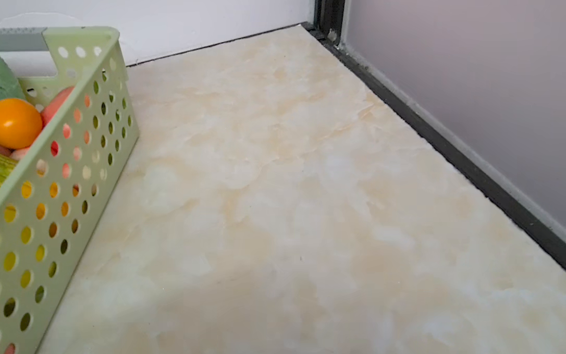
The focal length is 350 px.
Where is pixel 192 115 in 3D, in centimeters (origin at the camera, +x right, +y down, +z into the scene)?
(-8.7, -5.3, 32.7)

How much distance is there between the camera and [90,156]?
0.221 meters

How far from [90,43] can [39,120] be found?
6.8 centimetres

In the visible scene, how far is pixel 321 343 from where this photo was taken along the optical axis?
0.612 ft

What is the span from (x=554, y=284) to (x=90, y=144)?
293mm

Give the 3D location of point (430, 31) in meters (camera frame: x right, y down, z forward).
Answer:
(0.140, -0.131, 0.364)

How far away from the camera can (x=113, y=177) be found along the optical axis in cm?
25.6

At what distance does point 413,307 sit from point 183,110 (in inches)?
9.83

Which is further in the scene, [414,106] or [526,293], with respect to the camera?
[414,106]

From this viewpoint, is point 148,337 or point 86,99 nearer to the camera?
point 148,337

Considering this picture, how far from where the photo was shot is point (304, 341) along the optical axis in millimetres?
188

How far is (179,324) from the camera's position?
0.624ft

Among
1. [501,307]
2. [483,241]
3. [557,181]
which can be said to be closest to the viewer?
[501,307]

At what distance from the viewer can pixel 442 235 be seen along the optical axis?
0.774ft

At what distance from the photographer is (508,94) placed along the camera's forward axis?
30.6 cm

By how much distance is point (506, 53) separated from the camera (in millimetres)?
299

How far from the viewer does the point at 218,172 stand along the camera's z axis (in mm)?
275

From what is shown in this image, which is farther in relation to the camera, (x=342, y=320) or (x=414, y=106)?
(x=414, y=106)

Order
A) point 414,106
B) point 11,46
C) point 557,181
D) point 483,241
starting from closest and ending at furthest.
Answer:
point 483,241, point 11,46, point 557,181, point 414,106

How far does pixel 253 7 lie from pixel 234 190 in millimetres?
297

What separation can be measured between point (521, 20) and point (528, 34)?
1.2cm

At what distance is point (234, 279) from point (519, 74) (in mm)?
263

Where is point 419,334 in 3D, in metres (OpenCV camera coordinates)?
(0.072, 0.080, 0.192)
